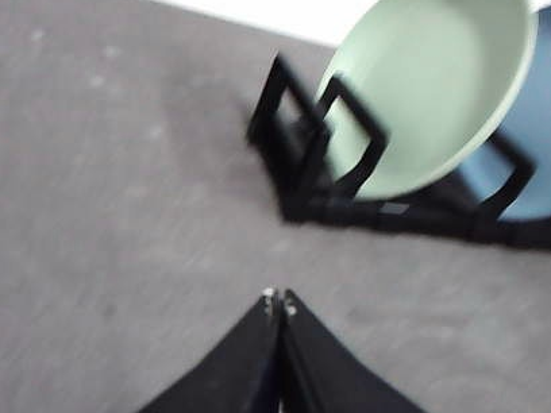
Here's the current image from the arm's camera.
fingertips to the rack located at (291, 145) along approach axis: 0.339 m.
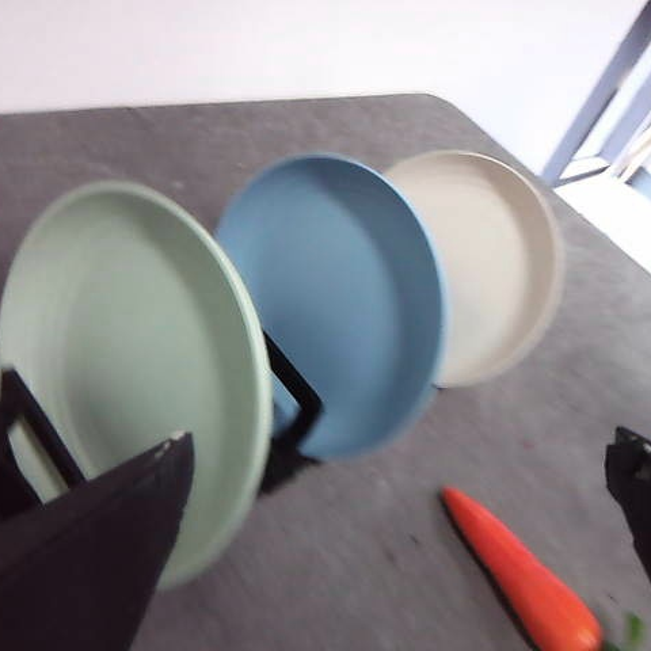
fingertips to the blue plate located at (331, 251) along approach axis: 0.328 m.
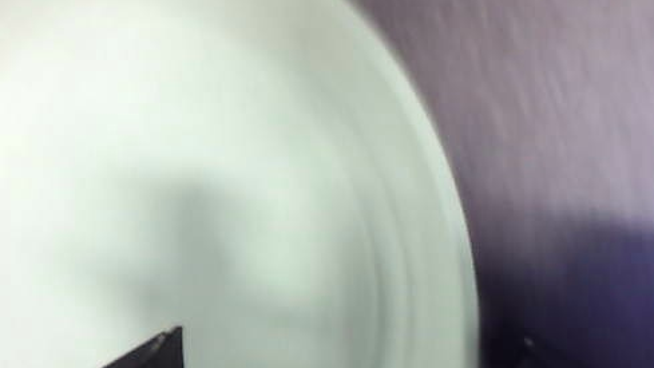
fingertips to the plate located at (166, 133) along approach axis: 0.052 m.
